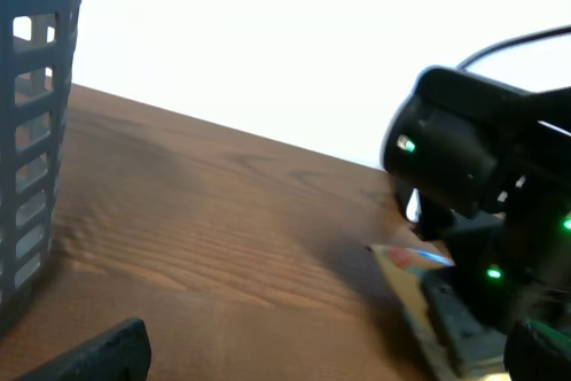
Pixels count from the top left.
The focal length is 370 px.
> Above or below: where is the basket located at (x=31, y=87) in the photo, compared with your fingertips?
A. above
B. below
A. above
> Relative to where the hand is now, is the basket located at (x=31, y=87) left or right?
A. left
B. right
A. left
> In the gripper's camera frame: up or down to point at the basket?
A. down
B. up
B. up
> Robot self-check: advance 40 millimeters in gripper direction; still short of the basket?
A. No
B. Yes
B. Yes
